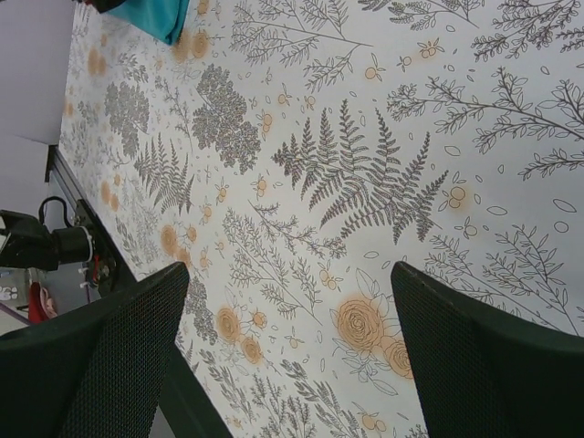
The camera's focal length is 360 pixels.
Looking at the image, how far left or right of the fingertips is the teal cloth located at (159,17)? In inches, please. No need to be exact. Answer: left 6 in
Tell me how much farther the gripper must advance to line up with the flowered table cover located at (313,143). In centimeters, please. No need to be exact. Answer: 16 cm
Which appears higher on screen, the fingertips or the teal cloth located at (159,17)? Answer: the teal cloth located at (159,17)
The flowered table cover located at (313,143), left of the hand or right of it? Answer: right
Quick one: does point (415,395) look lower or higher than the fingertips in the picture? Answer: lower
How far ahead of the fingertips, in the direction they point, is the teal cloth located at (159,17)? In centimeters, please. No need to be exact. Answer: 35 cm
